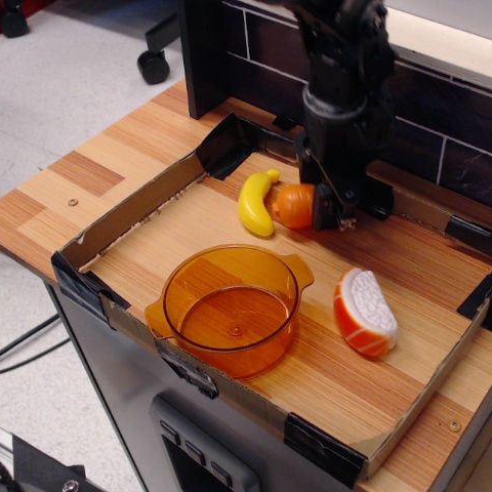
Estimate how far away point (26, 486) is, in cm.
25.7
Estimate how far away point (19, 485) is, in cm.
25.7
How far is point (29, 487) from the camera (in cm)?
25.6
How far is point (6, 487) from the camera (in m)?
0.256
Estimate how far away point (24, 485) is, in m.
0.257
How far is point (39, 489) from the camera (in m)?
0.256
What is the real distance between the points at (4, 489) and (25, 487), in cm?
0.8
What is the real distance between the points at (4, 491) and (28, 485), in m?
0.009
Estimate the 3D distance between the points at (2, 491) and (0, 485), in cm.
0.3
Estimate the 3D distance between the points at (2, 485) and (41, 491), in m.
0.017
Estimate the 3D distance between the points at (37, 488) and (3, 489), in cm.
1.4
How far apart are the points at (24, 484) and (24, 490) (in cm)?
0.3
